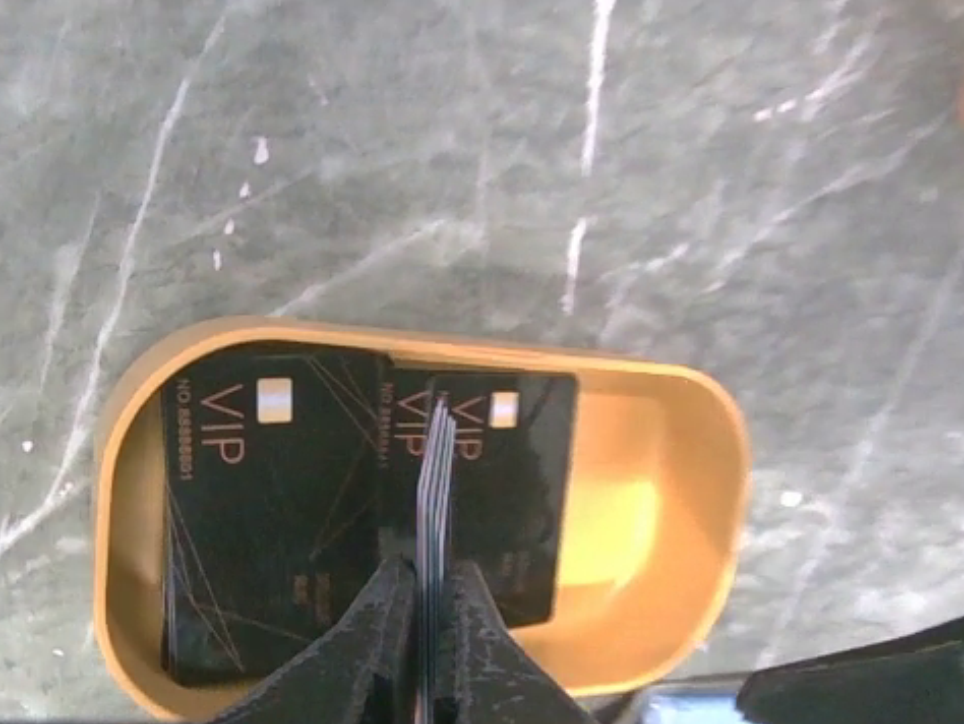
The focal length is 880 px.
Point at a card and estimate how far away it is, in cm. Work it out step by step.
Pixel: (269, 401)
Endpoints: (167, 513), (377, 513)
Apparent span = 377 - 167 = 210 px
Real span ≈ 5.4 cm
Depth = focal length × real span / apparent span = 880 × 5.4 / 210 = 22.6 cm
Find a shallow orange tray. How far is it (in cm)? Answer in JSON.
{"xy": [657, 430], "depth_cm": 30.0}
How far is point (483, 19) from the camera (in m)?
0.246
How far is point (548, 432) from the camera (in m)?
0.281
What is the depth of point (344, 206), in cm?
24.2
